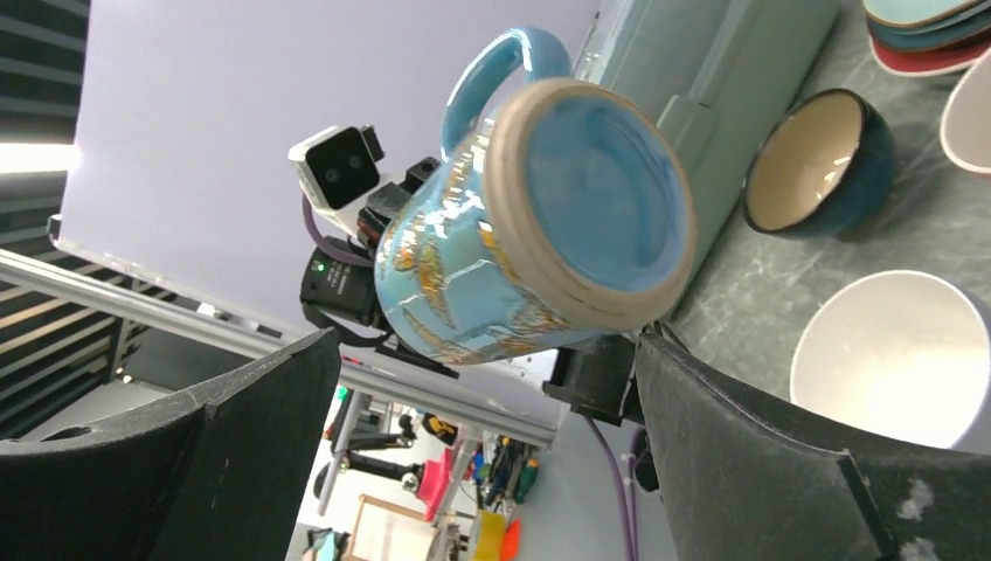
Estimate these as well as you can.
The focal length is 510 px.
Tell me the width of the mug in the real world. No need to be exact.
0.09 m
Tell me how far it is between the white bowl seen at x=893, y=353 and the mug seen at x=534, y=254. No need to be exact.
0.30 m
the mug or the white bowl seen at x=893, y=353 nearer to camera
the mug
